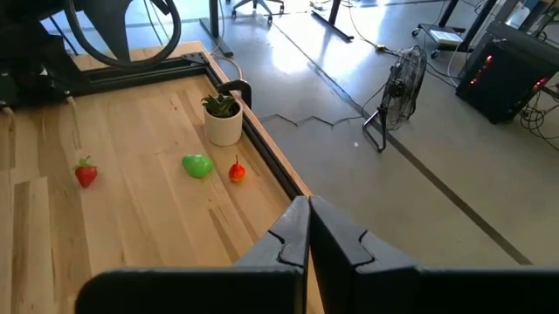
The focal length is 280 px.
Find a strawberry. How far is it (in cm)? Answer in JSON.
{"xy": [84, 170], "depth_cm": 47.2}
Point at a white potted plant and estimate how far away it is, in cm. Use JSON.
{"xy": [222, 108], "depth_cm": 55.2}
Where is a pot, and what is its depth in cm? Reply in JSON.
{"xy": [224, 127], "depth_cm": 55.3}
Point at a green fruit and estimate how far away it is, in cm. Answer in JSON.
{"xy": [196, 164], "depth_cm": 52.4}
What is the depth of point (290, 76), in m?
2.459
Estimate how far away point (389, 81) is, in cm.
176.6
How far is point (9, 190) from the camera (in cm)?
45.7
